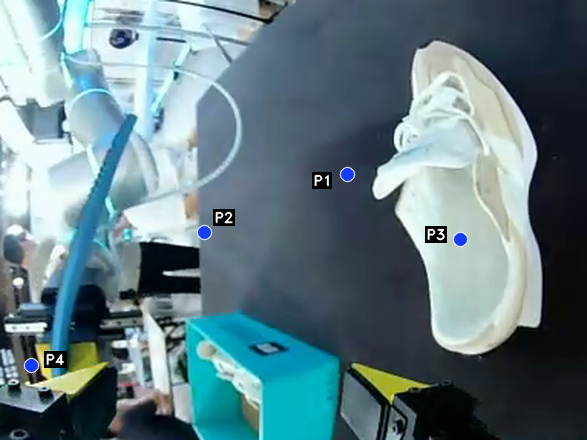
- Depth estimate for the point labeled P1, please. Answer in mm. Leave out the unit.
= 463
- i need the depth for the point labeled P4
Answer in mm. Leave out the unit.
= 4499
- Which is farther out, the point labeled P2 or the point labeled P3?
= point labeled P2
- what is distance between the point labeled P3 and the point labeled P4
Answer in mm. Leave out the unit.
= 7457
